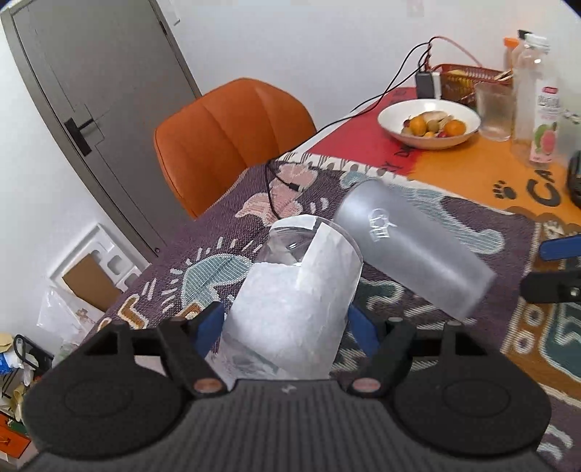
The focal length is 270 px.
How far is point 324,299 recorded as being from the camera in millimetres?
135

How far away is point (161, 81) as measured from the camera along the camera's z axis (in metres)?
1.234

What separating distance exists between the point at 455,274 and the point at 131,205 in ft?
5.217

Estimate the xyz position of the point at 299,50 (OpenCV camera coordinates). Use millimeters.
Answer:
(42, -733, 839)

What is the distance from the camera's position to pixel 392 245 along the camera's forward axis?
0.712 feet

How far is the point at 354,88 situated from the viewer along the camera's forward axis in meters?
0.838

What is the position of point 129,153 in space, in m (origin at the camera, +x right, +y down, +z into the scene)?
(-0.888, -0.497, 1.260)

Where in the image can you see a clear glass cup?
[294,301]

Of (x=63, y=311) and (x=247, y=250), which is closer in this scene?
(x=247, y=250)

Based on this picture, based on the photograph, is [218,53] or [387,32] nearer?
[387,32]

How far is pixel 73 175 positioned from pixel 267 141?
1126mm

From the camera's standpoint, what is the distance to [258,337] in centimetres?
12.5

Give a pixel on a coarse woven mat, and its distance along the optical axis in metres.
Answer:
[232,232], 0.384 metres

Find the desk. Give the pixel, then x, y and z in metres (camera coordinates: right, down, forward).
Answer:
(472,171), at (0.285, -0.111, 0.338)

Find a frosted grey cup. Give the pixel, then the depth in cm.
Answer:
[410,247], 20.8 cm

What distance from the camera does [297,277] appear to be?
136 mm

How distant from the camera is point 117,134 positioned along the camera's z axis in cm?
117.3

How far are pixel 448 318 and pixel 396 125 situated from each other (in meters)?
0.391

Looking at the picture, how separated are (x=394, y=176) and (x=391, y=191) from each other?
0.128 metres

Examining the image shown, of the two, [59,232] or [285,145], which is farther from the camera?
[59,232]

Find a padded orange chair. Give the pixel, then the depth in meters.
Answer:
(232, 127), 0.707 meters

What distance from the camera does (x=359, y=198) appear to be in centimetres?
24.0
